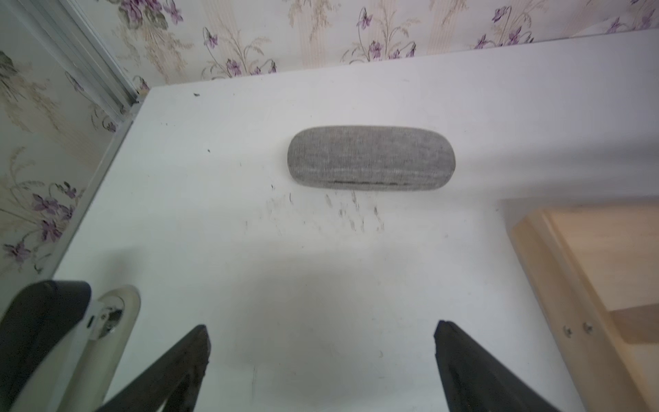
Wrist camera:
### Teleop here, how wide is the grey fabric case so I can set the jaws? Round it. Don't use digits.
Six centimetres

